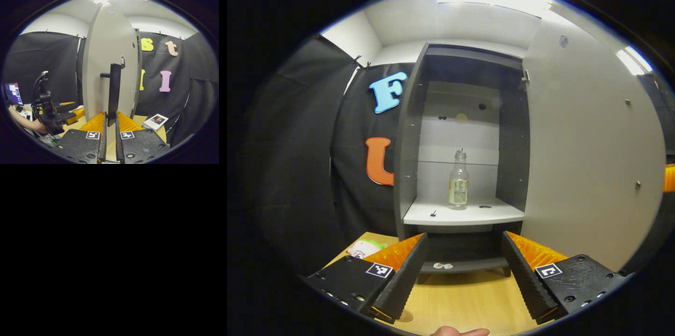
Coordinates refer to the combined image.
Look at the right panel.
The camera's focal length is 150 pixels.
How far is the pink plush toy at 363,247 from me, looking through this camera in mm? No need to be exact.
About 437 mm.
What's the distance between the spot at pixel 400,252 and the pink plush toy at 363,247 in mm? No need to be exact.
538 mm or so.
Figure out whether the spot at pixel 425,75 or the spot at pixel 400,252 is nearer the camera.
The spot at pixel 400,252.
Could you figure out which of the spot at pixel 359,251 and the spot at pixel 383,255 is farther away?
The spot at pixel 359,251, I'd say.
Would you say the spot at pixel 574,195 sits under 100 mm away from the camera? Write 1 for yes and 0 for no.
0
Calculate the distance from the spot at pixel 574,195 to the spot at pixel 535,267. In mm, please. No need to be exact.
Close to 219 mm.
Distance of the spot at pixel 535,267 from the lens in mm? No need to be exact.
Roughly 69 mm from the viewpoint.
